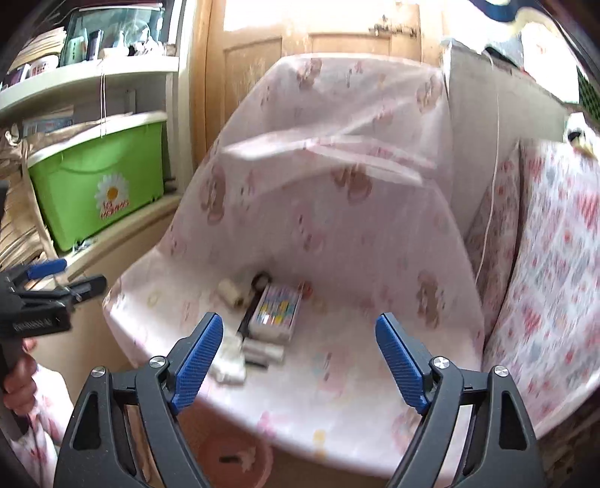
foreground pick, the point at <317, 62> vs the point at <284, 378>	The point at <284, 378>.
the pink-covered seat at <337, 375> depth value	24 cm.
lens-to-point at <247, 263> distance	38 cm.
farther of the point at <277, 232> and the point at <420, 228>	The point at <277, 232>.
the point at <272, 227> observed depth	33 cm.
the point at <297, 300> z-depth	31 cm.
